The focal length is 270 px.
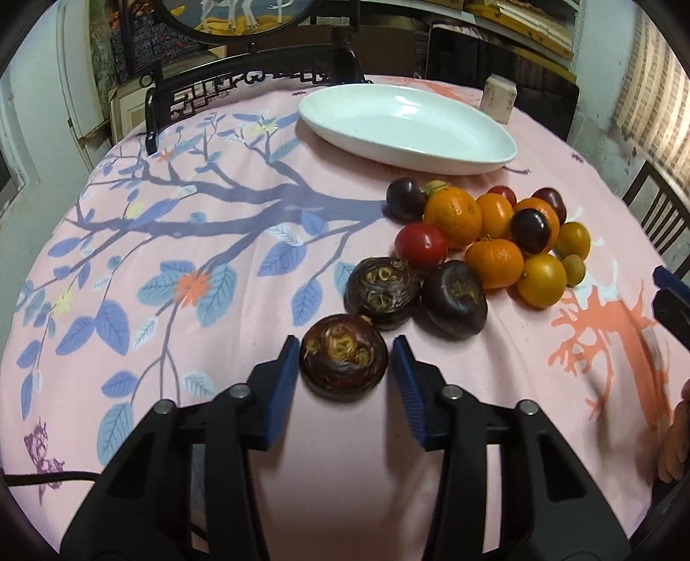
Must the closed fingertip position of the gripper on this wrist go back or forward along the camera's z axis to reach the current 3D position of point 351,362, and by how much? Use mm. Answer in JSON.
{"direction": "back", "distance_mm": 25}

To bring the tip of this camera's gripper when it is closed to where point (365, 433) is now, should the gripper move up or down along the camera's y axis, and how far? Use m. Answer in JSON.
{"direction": "down", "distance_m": 0.038}

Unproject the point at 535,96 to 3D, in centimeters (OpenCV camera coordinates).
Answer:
(130.9, -121.4, 115.4)

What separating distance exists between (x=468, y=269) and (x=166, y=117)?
0.473 metres

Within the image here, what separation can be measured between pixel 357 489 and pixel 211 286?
13.6 centimetres

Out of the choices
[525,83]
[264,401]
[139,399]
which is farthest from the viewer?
[525,83]

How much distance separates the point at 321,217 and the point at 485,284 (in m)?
0.118

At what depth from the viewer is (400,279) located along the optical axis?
0.131 meters

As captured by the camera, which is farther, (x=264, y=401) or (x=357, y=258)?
(x=357, y=258)

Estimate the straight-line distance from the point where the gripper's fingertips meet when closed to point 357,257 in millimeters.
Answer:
57

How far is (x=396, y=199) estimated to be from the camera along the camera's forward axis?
0.175 metres

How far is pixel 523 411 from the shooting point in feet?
0.205

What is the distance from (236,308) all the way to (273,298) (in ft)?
0.073

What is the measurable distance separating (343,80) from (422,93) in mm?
176

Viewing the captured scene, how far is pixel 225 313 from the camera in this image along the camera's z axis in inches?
5.41

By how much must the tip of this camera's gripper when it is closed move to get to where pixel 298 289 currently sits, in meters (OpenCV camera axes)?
(-0.026, -0.026, 0.018)

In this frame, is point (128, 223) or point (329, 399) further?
point (128, 223)

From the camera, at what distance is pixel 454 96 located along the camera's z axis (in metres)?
0.458

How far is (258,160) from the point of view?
235mm

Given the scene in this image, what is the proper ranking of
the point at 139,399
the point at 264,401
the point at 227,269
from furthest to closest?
the point at 227,269 > the point at 139,399 > the point at 264,401

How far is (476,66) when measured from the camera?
5.277 ft

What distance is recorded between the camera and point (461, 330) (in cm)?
12.3

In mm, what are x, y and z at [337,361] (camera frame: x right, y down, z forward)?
(-3, 36, 106)

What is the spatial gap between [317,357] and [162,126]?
1.482 ft

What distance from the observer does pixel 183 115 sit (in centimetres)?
32.1

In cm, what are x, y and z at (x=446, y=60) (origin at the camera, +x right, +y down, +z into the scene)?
(107.5, -224.2, 196.6)
